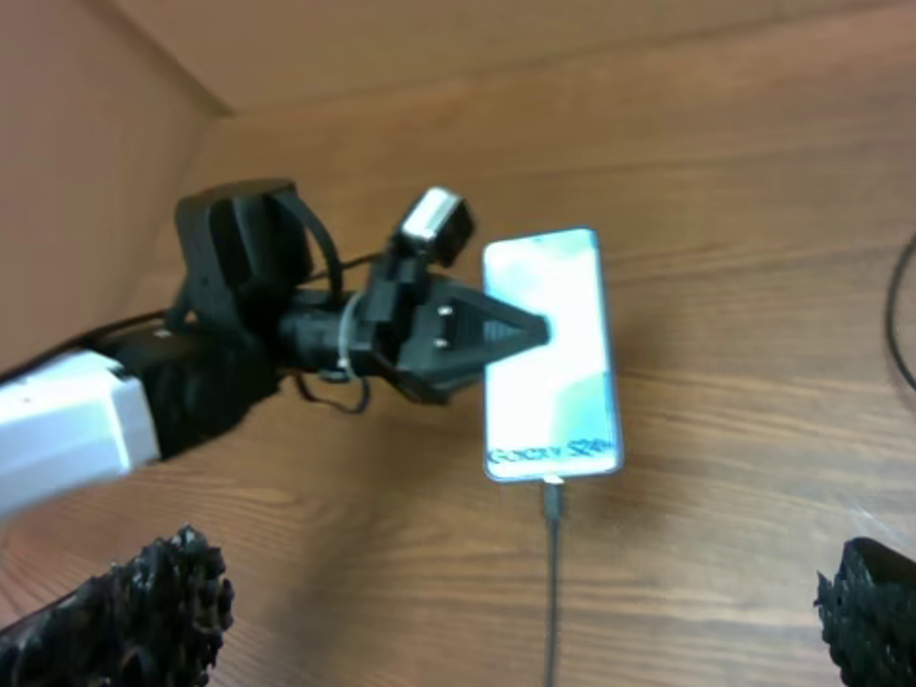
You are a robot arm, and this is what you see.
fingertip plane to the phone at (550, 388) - 24.7 centimeters
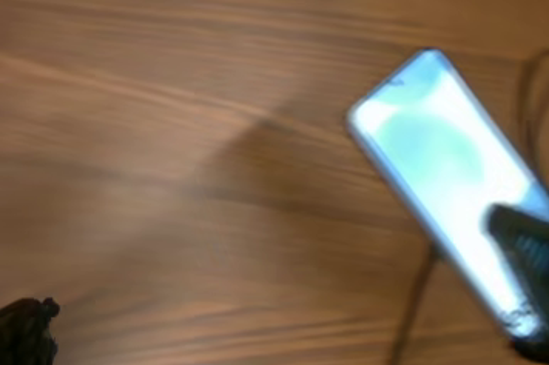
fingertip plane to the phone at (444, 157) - 17.7 centimeters
